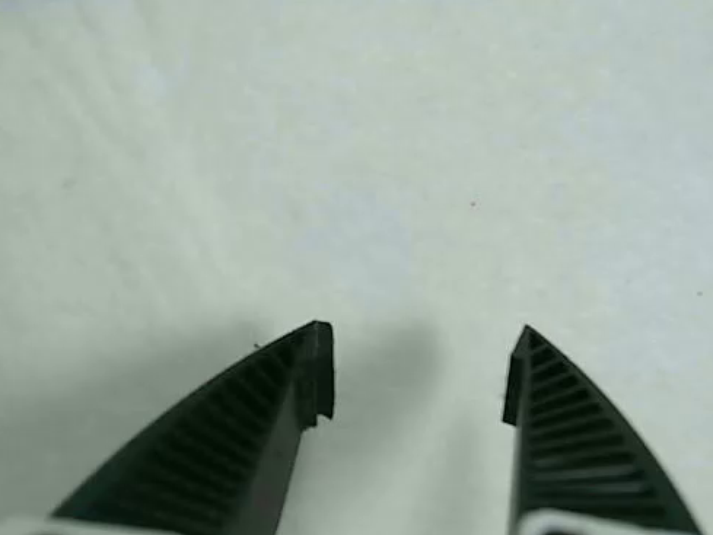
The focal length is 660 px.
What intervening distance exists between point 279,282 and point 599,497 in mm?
77

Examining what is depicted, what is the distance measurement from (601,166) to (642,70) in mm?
26

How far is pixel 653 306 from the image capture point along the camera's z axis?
147 mm

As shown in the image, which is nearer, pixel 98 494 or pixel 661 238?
pixel 98 494

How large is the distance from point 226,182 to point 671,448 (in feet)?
0.370

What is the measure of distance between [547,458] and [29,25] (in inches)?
5.31

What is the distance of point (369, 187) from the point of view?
14.5cm

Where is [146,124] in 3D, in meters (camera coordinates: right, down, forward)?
(-0.045, -0.031, 0.142)

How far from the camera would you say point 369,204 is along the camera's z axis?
5.68 inches

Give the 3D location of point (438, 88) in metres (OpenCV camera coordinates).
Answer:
(0.019, -0.041, 0.148)

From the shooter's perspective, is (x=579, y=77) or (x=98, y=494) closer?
(x=98, y=494)

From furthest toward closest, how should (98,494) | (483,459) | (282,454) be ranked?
(483,459), (282,454), (98,494)

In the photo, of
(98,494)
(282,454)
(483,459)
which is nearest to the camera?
(98,494)

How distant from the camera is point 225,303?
0.458 ft

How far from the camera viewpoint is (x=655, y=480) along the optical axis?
0.296 ft

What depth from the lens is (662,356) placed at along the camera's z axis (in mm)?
146

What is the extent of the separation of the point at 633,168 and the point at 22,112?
0.444 feet

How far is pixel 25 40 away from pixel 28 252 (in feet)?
0.152

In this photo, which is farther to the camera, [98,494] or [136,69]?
[136,69]

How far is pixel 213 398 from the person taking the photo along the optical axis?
10.2cm

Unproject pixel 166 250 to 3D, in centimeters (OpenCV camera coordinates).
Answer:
(-4.0, -0.4, 14.0)

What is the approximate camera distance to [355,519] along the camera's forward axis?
137mm

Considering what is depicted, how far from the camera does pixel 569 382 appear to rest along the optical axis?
0.366ft
